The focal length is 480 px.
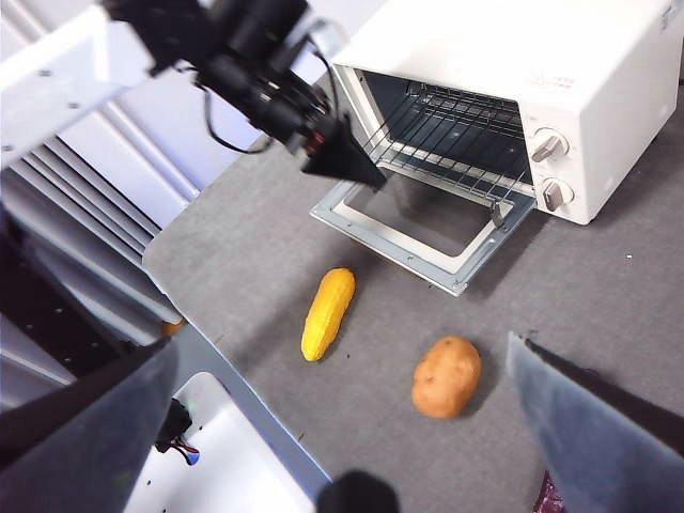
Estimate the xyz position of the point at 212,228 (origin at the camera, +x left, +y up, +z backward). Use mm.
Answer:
(256, 50, -892)

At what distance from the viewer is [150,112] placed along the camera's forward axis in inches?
56.77

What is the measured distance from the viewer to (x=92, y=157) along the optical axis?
55.18 inches

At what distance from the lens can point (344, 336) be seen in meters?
0.64

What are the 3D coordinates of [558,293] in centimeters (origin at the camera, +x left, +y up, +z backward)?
(-23.9, -4.4, -55.7)

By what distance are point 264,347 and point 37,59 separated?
17.54 inches

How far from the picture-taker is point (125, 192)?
4.933ft

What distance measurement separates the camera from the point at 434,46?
0.58 meters

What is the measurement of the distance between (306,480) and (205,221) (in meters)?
0.87

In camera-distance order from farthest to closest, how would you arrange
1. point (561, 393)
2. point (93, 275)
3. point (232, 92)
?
point (93, 275) → point (232, 92) → point (561, 393)

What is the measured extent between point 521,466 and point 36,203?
1603 millimetres

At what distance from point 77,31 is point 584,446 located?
0.42 m

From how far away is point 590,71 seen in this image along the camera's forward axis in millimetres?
454

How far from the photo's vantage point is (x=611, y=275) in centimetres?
54.3

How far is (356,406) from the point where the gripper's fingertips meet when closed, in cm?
47.4

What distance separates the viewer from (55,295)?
0.46 m

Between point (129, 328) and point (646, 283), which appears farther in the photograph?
point (129, 328)

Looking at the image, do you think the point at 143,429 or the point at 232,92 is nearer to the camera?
the point at 143,429

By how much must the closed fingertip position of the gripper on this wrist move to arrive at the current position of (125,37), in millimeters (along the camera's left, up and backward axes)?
(176, 197, -246)

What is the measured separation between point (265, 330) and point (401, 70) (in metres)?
0.40

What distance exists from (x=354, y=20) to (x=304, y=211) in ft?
1.98

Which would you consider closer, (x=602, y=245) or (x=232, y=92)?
(x=232, y=92)

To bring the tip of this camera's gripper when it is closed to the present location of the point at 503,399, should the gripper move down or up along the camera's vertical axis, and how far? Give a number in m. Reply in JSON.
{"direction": "down", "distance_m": 0.128}

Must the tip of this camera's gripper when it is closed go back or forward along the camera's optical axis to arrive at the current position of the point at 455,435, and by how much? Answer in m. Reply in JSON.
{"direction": "back", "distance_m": 0.052}

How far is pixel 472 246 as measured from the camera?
59.2 centimetres

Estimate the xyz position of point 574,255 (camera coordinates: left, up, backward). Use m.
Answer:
(-0.266, -0.001, -0.576)

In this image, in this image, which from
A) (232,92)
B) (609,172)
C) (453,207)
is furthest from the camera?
(453,207)
